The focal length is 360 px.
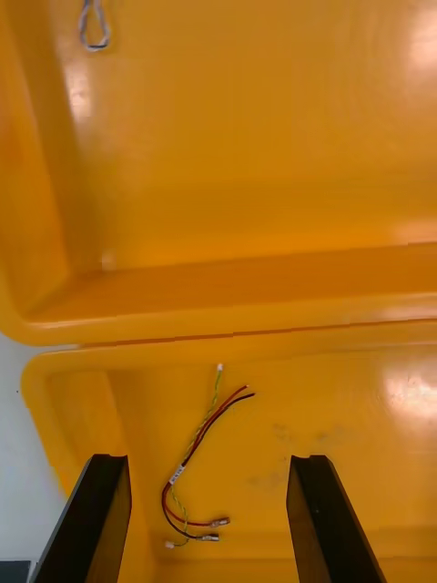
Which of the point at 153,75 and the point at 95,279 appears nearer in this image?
the point at 153,75

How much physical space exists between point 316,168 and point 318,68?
5.2cm

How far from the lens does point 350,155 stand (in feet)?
0.681

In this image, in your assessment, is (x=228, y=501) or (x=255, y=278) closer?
(x=255, y=278)

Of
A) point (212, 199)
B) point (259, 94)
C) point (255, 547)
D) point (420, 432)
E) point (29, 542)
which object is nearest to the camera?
point (259, 94)

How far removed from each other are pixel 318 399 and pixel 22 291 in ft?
0.710

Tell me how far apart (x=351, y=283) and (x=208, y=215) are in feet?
0.312

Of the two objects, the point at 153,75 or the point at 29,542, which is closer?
the point at 153,75

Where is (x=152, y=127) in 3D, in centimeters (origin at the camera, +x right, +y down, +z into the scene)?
(-3.4, -9.5, 20.8)

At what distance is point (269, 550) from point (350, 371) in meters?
0.211

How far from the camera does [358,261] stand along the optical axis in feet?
0.696

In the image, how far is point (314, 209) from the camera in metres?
0.220

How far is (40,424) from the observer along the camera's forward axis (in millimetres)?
214

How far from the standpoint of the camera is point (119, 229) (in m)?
0.233

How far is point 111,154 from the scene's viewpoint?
0.705 ft

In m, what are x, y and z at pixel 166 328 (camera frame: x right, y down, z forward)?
(-0.023, 0.019, 0.185)

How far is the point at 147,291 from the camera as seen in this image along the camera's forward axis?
20.9cm

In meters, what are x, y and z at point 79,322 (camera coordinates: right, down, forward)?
(-0.068, 0.016, 0.187)

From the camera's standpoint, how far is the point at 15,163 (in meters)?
0.195

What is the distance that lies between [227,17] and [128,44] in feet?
0.177

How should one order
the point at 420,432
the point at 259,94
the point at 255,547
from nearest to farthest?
the point at 259,94 → the point at 420,432 → the point at 255,547

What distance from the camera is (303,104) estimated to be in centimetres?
19.9

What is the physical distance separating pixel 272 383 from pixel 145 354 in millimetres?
119
